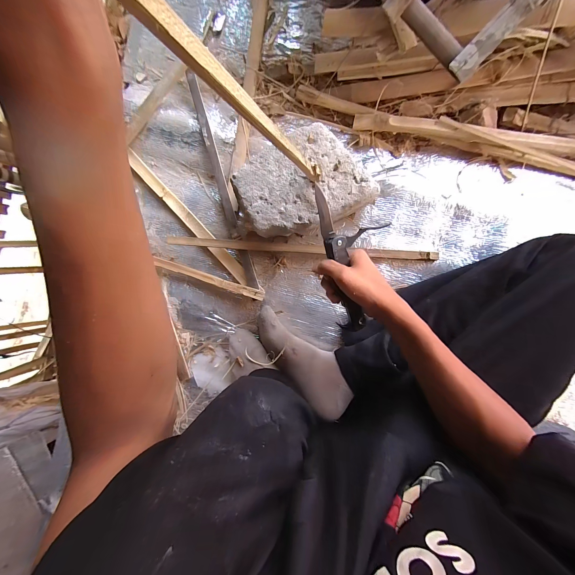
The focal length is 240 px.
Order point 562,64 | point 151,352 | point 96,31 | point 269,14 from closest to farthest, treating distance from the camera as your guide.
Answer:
1. point 96,31
2. point 151,352
3. point 562,64
4. point 269,14

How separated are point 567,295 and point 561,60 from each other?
38.0cm

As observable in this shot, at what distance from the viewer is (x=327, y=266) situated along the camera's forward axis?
1.095 ft

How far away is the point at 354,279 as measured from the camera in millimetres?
316

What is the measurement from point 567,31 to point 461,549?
26.36 inches

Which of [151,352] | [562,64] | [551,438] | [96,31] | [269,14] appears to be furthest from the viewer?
[269,14]

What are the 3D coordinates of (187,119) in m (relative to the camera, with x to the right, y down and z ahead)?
(-0.206, -0.346, 0.500)

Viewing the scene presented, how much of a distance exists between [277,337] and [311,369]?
8.2cm

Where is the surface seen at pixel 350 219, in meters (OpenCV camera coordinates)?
(0.122, -0.133, 0.475)

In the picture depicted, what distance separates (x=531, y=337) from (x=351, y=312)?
0.23m

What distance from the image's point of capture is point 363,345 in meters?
0.45

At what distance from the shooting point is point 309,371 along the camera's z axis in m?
0.43

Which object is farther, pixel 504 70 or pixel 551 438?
pixel 504 70

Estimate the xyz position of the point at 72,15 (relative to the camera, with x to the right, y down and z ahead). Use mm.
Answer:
(-65, -82, 73)

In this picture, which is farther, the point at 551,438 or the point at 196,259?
the point at 196,259

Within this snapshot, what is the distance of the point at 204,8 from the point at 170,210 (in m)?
0.43

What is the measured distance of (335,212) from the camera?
0.40 m

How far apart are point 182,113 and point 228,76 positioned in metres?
0.42

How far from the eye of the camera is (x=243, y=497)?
5.26 inches

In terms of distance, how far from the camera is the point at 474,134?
0.42 metres

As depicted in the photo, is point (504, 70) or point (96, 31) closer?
point (96, 31)

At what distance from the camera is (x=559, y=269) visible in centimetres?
31.2

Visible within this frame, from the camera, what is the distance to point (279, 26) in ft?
1.61
